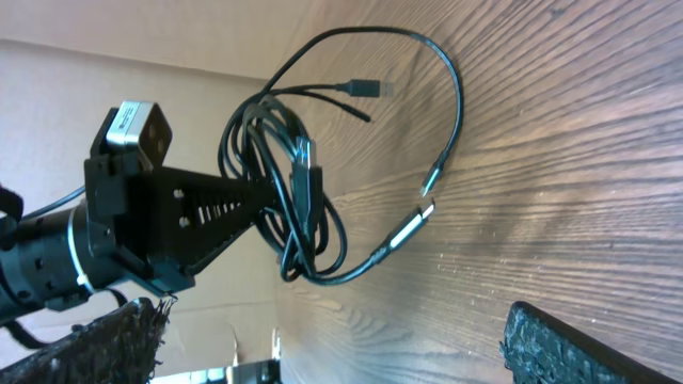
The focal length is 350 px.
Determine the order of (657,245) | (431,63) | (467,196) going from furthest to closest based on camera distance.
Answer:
(431,63), (467,196), (657,245)

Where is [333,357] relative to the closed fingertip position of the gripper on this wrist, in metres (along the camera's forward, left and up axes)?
(0.460, 0.008, -0.235)

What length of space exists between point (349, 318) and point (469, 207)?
29.0cm

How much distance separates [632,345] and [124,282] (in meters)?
0.286

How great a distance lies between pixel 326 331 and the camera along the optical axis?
584 millimetres

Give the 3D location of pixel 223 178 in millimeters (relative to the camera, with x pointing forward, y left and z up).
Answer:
(242, 80, 8)

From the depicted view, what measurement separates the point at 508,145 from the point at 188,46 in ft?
2.506

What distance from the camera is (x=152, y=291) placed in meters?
0.233

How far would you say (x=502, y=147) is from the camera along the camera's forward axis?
0.247 metres

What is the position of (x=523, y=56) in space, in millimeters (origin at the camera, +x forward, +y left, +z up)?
(230, -124, 90)

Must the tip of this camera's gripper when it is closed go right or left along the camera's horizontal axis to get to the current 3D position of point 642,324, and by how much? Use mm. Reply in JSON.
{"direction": "right", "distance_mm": 151}

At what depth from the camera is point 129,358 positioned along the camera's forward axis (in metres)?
0.078

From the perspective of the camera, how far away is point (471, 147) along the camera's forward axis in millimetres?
275

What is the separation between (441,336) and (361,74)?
0.322m

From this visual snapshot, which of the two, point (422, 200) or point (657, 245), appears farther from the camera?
point (422, 200)

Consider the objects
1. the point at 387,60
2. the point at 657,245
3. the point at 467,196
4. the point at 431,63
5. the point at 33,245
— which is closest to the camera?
the point at 657,245

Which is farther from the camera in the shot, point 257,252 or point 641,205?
point 257,252

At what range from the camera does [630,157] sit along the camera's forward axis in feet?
0.573

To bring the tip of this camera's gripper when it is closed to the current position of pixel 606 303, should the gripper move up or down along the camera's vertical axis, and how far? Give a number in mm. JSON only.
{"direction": "down", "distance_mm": 26}

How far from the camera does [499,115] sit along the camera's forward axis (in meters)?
0.249

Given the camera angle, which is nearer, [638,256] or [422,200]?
[638,256]

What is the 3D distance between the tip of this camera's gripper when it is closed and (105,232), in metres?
0.150

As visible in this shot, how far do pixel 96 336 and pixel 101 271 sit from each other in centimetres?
15.9

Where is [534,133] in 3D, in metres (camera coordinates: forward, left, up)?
(0.224, -0.127, 0.037)

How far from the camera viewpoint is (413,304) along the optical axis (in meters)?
0.350

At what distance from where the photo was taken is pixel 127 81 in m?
0.872

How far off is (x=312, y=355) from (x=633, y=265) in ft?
1.933
